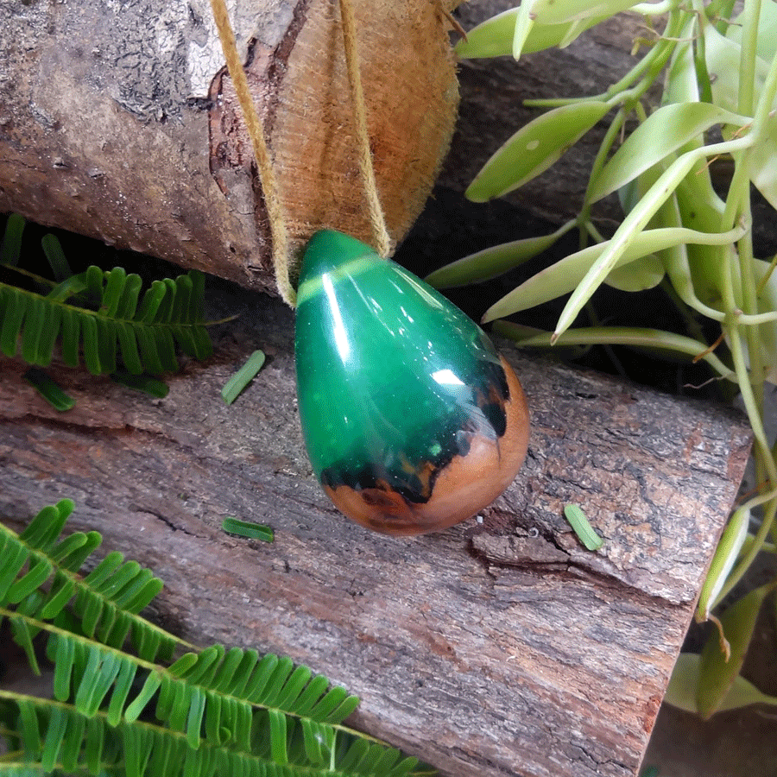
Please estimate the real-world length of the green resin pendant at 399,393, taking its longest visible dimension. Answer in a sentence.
Physically, the green resin pendant at 399,393 is about 5 cm in length.

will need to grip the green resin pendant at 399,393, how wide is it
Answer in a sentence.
The green resin pendant at 399,393 has a width of 3 cm.

